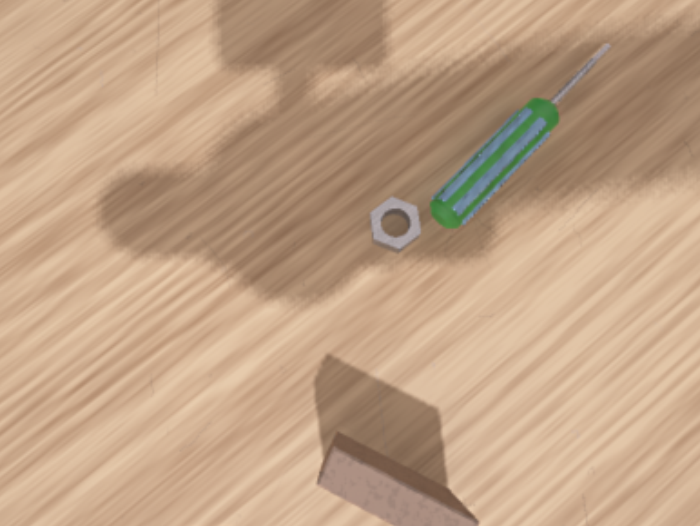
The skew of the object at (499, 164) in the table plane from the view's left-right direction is 46 deg.
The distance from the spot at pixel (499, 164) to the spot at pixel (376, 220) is 5 centimetres.
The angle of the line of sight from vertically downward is 10 deg.
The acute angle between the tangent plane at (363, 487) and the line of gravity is 90 deg.
